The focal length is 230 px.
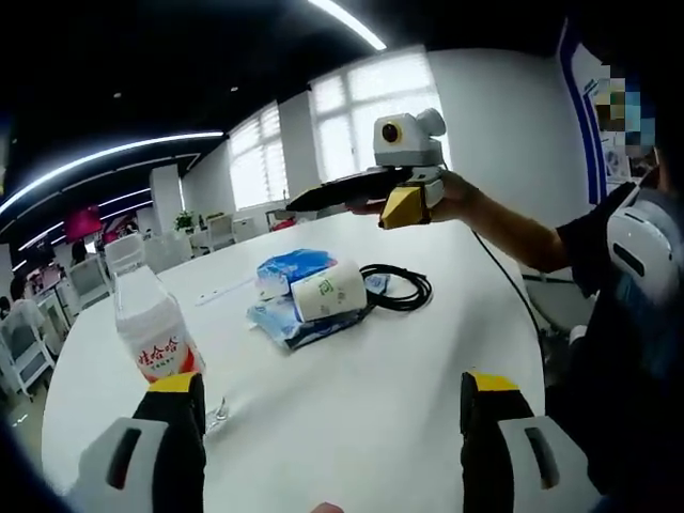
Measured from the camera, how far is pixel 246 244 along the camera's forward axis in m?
0.996

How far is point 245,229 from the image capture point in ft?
10.541

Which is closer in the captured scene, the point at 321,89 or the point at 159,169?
the point at 321,89

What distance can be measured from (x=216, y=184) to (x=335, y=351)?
553.4 centimetres

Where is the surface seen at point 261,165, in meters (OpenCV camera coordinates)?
(-1.345, -1.838, 3.503)

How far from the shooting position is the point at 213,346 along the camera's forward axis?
0.274m

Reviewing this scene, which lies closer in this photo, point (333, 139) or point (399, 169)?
point (399, 169)

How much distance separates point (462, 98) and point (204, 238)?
12.003 ft

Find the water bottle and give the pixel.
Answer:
(152,328)

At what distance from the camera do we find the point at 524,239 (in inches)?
9.54

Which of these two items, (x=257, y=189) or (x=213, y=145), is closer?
(x=257, y=189)

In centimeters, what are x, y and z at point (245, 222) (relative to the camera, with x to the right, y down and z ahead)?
(-142.6, -72.8, 322.6)

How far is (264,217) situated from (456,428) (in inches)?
151.78

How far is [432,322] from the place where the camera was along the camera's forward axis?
0.274 m

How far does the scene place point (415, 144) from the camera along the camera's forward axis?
0.671 ft

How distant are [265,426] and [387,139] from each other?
31.5 cm

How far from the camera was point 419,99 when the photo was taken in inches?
69.51

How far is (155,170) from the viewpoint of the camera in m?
3.890
